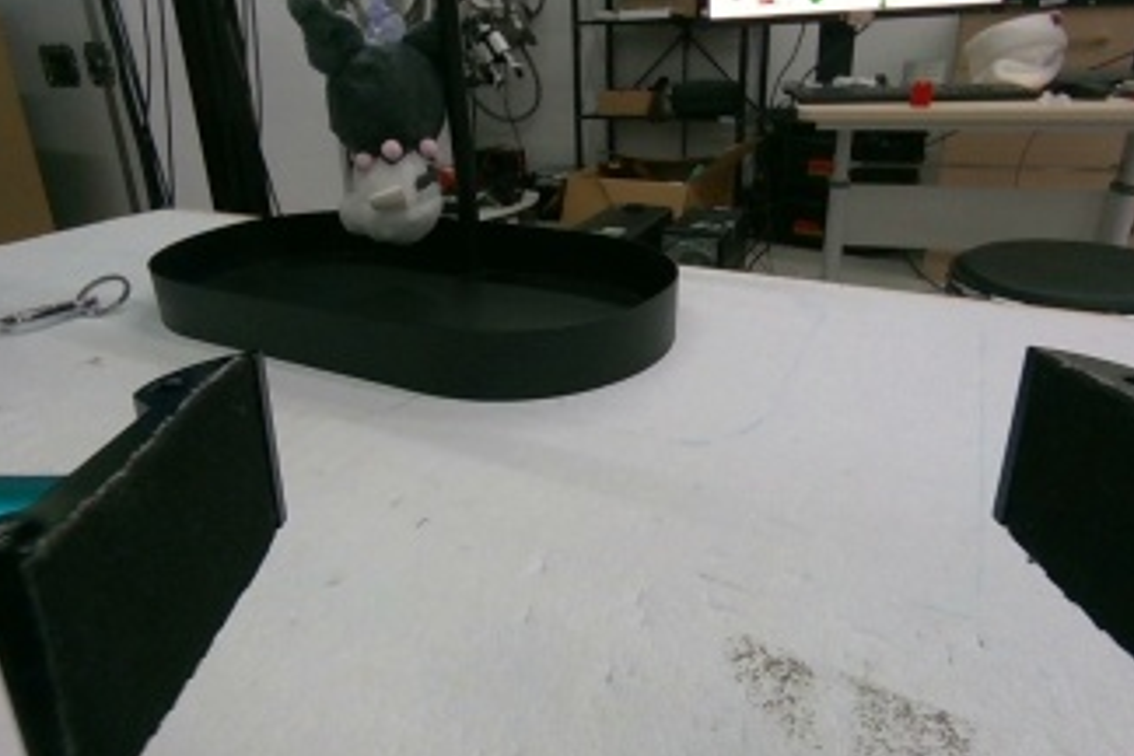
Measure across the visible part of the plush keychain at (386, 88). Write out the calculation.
Physical size ≈ 6.1 cm
Edge pixels: (327, 103), (439, 76)
Size in the image = √((439 − 327)² + (103 − 76)²) = 115 px
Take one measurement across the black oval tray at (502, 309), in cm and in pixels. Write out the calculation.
Physical size ≈ 24.9 cm
Edge pixels: (160, 292), (674, 322)
Size in the image = √((674 − 160)² + (322 − 292)²) = 515 px
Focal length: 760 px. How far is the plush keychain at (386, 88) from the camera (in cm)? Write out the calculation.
Distance from the camera = focal length × physical size ÷ size in the image = 760 × 6.1 ÷ 115 = 40.3 cm
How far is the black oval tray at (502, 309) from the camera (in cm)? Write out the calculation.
Distance from the camera = focal length × physical size ÷ size in the image = 760 × 24.9 ÷ 515 = 36.7 cm
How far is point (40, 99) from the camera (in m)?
1.81
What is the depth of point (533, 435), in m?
0.28
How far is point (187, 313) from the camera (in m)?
0.37
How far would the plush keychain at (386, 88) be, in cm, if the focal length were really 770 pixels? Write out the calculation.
Distance from the camera = focal length × physical size ÷ size in the image = 770 × 6.1 ÷ 115 = 40.8 cm
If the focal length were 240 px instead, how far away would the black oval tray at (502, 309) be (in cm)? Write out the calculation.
Distance from the camera = focal length × physical size ÷ size in the image = 240 × 24.9 ÷ 515 = 11.6 cm
